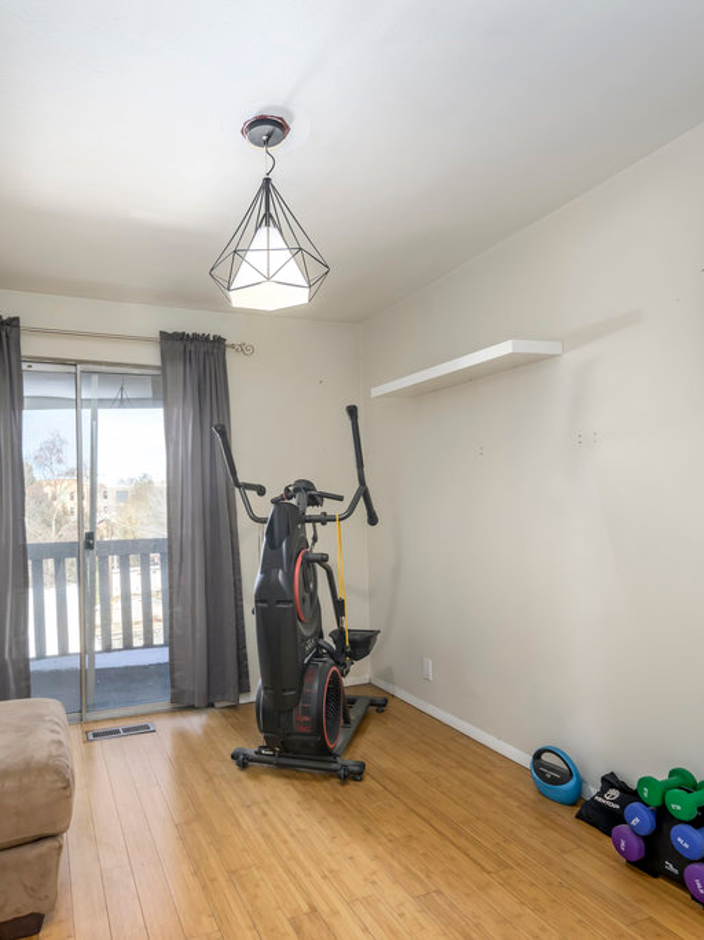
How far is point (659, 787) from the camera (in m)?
2.20
